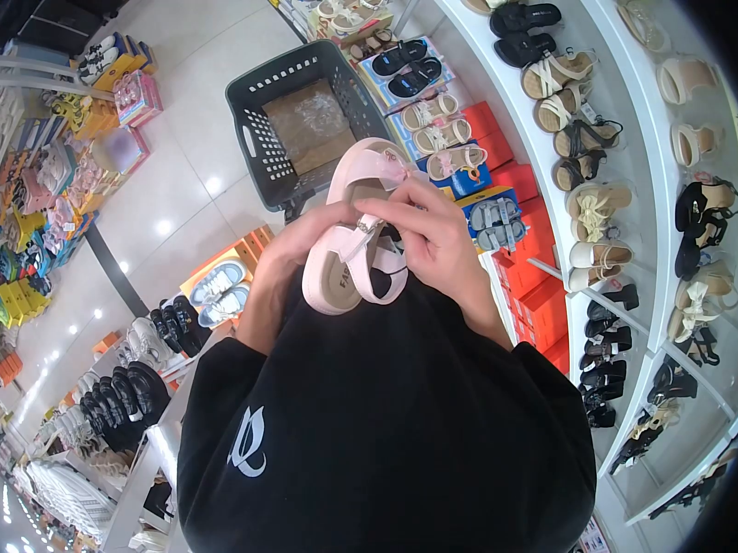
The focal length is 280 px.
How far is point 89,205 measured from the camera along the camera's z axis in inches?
36.00

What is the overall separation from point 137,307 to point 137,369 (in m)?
1.03

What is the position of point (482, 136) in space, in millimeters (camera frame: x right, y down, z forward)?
(495, -583, 1026)

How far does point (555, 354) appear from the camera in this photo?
123.9 centimetres

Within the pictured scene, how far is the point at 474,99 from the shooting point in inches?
42.21

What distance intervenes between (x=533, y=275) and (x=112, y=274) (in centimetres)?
226.9

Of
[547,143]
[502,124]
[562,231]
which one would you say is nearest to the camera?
[547,143]

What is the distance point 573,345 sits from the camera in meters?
0.88

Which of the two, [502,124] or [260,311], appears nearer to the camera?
[260,311]

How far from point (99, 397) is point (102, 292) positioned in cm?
114.3

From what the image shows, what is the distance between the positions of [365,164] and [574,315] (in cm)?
95.3

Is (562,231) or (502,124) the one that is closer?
(562,231)

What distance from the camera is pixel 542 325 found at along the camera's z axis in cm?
118.6

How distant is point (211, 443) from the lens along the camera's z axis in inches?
7.96

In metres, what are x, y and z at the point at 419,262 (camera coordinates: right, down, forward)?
(0.045, -0.012, 0.251)

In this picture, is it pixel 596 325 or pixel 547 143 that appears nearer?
pixel 547 143

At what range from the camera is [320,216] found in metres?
0.27

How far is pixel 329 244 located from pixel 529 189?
118.9 centimetres

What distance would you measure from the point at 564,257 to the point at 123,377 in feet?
4.39

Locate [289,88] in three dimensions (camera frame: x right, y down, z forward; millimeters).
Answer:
(-288, -733, 889)

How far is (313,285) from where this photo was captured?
0.28m

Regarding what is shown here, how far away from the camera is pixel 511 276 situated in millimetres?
1237

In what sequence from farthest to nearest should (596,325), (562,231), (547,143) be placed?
(596,325), (562,231), (547,143)
